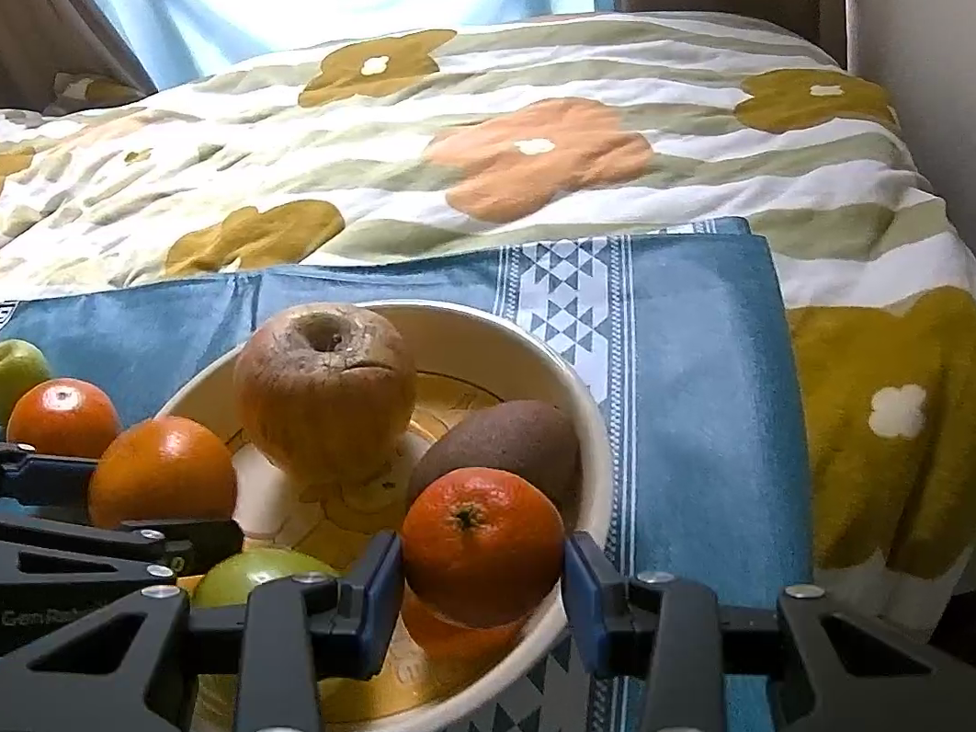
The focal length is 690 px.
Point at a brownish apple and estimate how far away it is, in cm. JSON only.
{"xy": [322, 378], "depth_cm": 23.4}
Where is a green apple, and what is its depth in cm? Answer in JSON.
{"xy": [10, 365], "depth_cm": 32.6}
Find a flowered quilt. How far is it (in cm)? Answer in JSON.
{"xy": [567, 124], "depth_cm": 84.2}
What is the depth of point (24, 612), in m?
0.120
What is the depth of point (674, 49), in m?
0.958
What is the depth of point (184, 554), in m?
0.184
